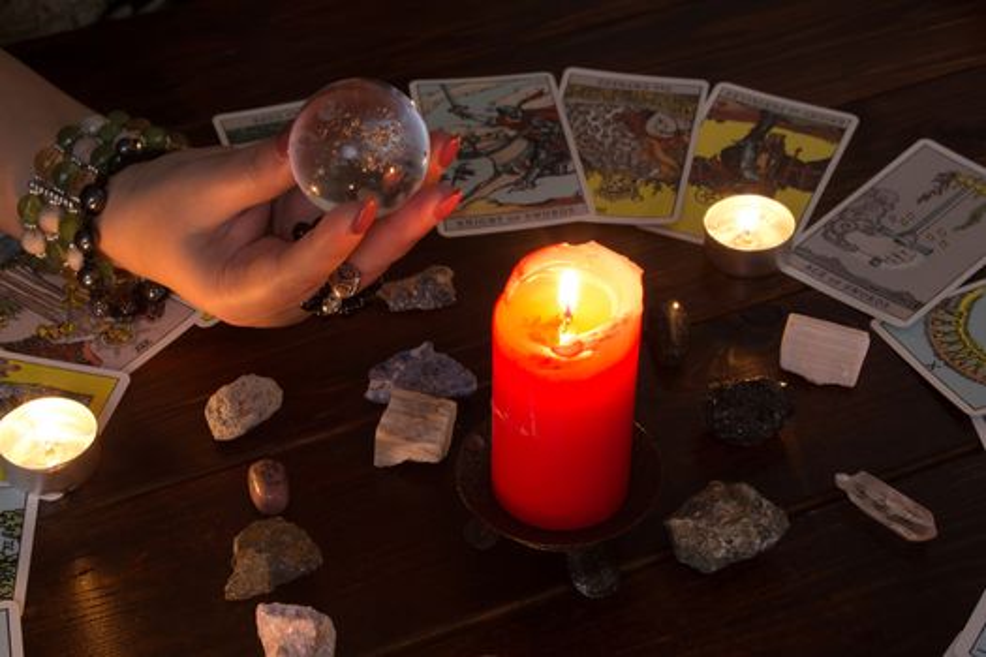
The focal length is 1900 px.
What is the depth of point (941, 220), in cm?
86.4
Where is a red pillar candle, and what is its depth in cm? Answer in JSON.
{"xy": [564, 385], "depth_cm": 65.1}
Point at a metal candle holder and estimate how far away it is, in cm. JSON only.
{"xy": [568, 543], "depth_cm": 69.2}
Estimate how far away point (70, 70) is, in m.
0.982
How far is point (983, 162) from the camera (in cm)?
89.6
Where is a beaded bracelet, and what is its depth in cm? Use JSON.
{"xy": [83, 203], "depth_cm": 81.7}
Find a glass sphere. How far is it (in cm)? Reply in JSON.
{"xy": [359, 145], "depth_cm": 68.9}
